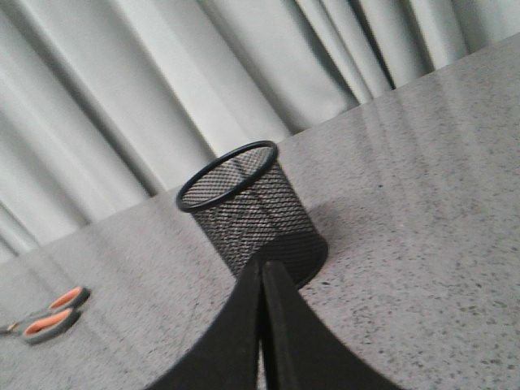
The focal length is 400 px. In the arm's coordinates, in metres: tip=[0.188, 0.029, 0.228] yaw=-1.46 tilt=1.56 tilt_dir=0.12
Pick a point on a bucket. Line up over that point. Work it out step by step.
Bucket: pixel (250, 214)
Going straight down, the gripper lands: below the image
Error right in the image ≈ -0.029 m
Error up in the image ≈ 0.149 m
Image right, in the arm's axes = (cos(yaw), sin(yaw)) = (cos(-1.46), sin(-1.46)) = (0.111, -0.994)
Image up, in the arm's axes = (-sin(yaw), cos(yaw)) = (0.994, 0.111)
Move = error right * image right + error up * image up = -0.029 * (0.111, -0.994) + 0.149 * (0.994, 0.111) = (0.145, 0.045) m
Goal = tip + move = (0.188, 0.029) + (0.145, 0.045) = (0.333, 0.074) m
Length of the move = sqrt(0.145^2 + 0.045^2) = 0.152 m
Lined up before moving (within 0.02 m)? 0.152 >= 0.02, so no
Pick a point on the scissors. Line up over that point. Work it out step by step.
Scissors: pixel (50, 313)
Going straight down, the gripper lands: below the image
Error right in the image ≈ -0.328 m
Error up in the image ≈ 0.287 m
Image right, in the arm's axes = (cos(yaw), sin(yaw)) = (cos(-1.46), sin(-1.46)) = (0.111, -0.994)
Image up, in the arm's axes = (-sin(yaw), cos(yaw)) = (0.994, 0.111)
Move = error right * image right + error up * image up = -0.328 * (0.111, -0.994) + 0.287 * (0.994, 0.111) = (0.249, 0.358) m
Goal = tip + move = (0.188, 0.029) + (0.249, 0.358) = (0.437, 0.387) m
Length of the move = sqrt(0.249^2 + 0.358^2) = 0.436 m
Lined up before moving (within 0.02 m)? 0.436 >= 0.02, so no
